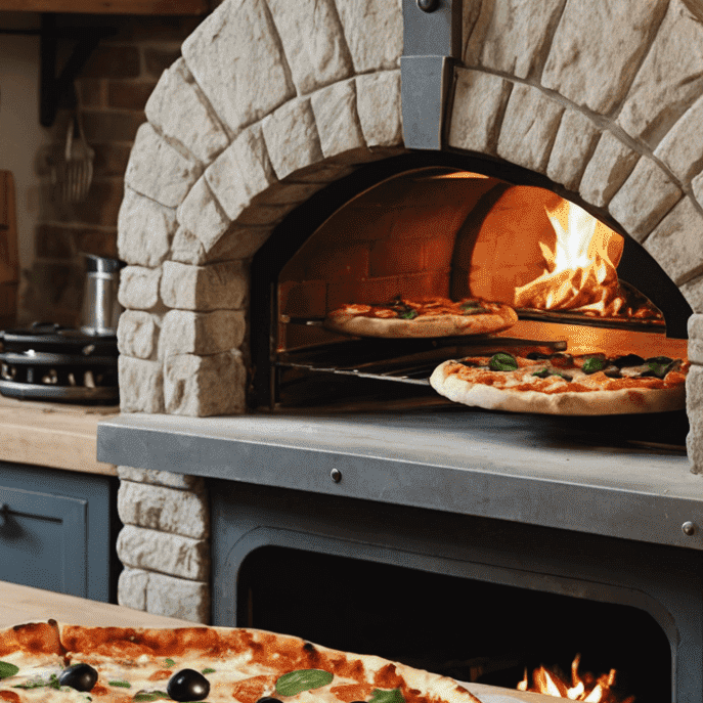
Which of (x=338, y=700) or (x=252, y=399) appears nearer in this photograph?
(x=338, y=700)

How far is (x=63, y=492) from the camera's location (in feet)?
11.5

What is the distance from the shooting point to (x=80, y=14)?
5074 millimetres

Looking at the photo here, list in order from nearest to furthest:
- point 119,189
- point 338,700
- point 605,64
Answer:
point 338,700
point 605,64
point 119,189

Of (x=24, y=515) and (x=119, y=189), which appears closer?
(x=24, y=515)

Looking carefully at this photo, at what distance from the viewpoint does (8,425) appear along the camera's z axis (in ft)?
11.5

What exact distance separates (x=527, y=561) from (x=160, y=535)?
72 cm

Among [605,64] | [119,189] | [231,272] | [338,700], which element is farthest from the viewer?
[119,189]

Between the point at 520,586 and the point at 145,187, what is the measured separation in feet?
3.19

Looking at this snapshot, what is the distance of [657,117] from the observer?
277cm

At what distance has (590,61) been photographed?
9.26 feet

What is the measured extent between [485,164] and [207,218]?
0.51 metres

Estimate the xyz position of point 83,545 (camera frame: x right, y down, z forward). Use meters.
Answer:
(-0.47, 0.34, 3.48)

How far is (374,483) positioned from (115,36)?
95.7 inches

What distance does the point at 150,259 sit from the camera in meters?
3.38

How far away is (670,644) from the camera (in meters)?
2.86

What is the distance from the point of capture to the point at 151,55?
4.96 metres

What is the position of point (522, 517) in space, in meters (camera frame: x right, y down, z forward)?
(0.23, 0.23, 2.78)

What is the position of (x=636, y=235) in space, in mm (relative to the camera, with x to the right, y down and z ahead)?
(402, -164, 2828)

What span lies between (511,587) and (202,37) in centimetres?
105

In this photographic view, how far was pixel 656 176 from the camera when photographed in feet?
9.15

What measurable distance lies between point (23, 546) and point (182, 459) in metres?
0.53

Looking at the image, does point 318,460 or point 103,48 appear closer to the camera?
point 318,460
